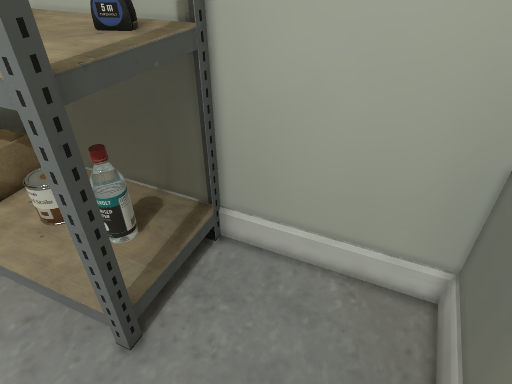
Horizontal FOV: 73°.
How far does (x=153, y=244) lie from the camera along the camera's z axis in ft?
2.754

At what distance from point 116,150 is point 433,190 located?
33.35 inches

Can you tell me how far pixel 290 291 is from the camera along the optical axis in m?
0.848

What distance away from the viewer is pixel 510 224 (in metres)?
0.549

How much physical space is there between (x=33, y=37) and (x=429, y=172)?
666mm

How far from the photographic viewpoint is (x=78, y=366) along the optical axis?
698mm

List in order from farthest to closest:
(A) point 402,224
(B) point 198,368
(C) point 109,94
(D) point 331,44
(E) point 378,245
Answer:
(C) point 109,94
(E) point 378,245
(A) point 402,224
(B) point 198,368
(D) point 331,44

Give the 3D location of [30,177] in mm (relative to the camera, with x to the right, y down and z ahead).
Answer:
(-565, -36, 864)

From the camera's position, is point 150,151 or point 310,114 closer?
point 310,114

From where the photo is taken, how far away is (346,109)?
2.199ft

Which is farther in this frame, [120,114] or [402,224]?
[120,114]

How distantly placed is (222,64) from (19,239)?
65.6 centimetres

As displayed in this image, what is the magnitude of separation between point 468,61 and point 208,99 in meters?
0.494

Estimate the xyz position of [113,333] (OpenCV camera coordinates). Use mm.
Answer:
(-293, 291, 709)

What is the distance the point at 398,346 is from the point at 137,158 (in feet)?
2.695

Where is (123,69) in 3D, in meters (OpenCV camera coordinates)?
(-0.201, -0.186, 0.524)

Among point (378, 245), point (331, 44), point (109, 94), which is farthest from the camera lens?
point (109, 94)

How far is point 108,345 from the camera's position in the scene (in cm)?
73.4

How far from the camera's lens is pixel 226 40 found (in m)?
0.696

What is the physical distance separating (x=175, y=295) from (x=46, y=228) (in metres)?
0.381

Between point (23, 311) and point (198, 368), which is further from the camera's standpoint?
point (23, 311)

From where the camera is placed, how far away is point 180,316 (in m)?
0.791

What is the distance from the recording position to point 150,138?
937mm
